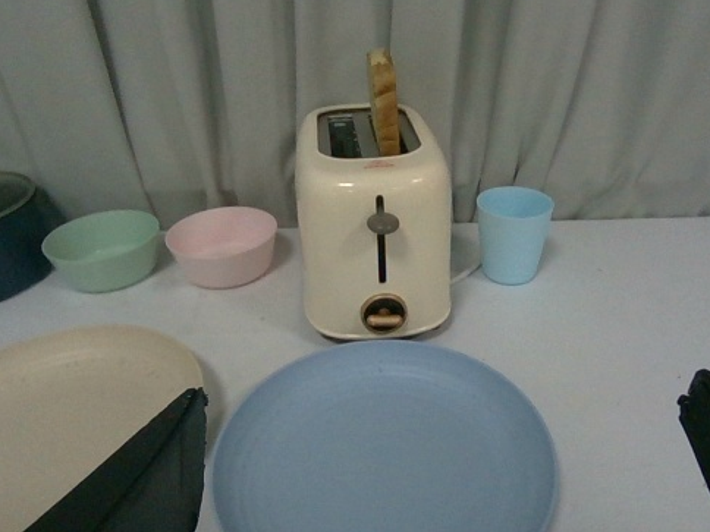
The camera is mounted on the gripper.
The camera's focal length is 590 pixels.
1. How much is the distance from the surface at 16,403 to the surface at 641,330 (mm)?
537 millimetres
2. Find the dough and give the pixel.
No dough in this image
3. At which pixel can you see a blue plate, and how far away, in mm?
386,475, 392 millimetres
